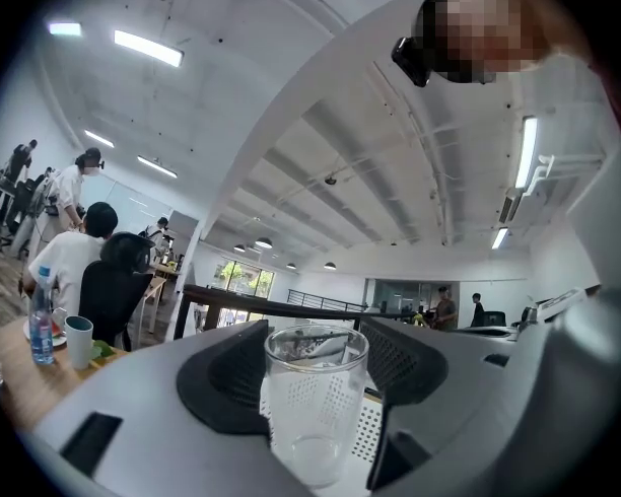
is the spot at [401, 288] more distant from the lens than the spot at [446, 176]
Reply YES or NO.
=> YES
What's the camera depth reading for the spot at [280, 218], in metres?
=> The range from the camera to the spot at [280, 218] is 5.61 m.
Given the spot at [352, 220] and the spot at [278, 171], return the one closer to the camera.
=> Comparing the spot at [352, 220] and the spot at [278, 171], the smaller distance from the camera belongs to the spot at [278, 171].
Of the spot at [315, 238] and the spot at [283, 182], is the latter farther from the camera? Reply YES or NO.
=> NO
